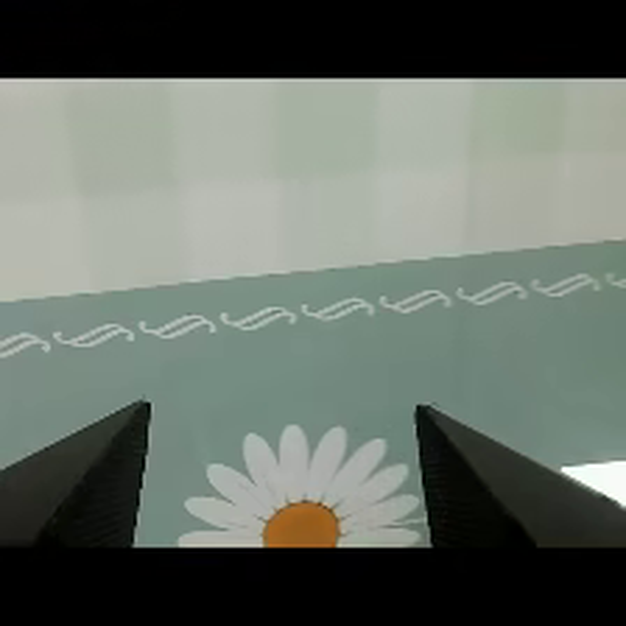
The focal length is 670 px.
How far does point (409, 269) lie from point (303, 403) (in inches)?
3.08

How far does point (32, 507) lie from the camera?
0.258 ft

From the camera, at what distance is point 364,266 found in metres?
0.293

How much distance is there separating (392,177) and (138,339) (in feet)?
0.420

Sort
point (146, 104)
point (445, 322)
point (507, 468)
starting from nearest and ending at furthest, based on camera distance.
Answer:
point (507, 468), point (146, 104), point (445, 322)

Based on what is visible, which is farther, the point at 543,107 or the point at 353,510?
the point at 353,510

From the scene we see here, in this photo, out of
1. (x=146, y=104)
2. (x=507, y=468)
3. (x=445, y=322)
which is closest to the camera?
(x=507, y=468)

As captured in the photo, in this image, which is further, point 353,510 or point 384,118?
point 353,510

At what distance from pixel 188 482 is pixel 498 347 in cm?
15.9

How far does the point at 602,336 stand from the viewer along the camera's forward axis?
1.055 ft

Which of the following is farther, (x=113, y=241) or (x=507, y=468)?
(x=113, y=241)

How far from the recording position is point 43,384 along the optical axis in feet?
0.955

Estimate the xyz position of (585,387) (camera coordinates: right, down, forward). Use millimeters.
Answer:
(144, 31, 330)

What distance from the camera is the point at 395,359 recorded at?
1.018 feet

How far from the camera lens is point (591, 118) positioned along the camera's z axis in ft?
0.923

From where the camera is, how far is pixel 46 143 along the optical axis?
10.09 inches

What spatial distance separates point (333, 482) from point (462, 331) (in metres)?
0.095

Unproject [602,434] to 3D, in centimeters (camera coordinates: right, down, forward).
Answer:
(15.7, 5.6, 34.0)

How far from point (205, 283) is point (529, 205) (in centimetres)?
14.5

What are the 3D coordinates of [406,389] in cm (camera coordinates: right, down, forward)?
(5.4, 3.1, 31.6)

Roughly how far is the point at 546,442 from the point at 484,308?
8.3 centimetres

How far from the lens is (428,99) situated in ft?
0.881

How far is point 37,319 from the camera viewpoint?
281 millimetres
